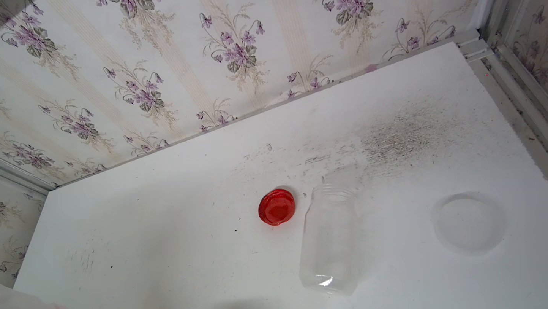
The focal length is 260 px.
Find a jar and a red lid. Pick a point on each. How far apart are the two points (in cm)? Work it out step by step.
Jar: at (329, 274), depth ≈ 36.6 cm
Red lid: at (276, 209), depth ≈ 44.5 cm
Gap across the image ≈ 10.6 cm
Depth gap = 44.5 − 36.6 = 7.9 cm
Total distance = √(gap across the image² + depth gap²) = √(10.6² + 7.9²) = 13.2 cm
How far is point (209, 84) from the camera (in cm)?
55.7
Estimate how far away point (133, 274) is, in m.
0.524
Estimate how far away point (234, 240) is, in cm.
45.7
